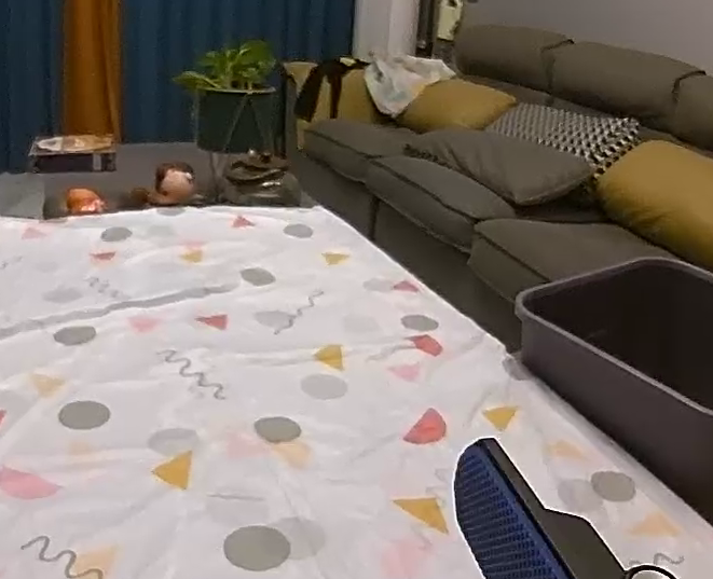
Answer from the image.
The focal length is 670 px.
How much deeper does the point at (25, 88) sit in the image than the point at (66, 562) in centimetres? 259.5 cm
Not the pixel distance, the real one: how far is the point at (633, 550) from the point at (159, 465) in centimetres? 27.3 cm
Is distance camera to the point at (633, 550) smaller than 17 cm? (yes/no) No
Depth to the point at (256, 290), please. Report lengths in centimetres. 57.2 cm
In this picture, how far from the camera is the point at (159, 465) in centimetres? 34.3 cm
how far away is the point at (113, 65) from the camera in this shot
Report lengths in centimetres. 303.7 cm
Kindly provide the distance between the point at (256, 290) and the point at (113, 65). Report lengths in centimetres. 293.7 cm
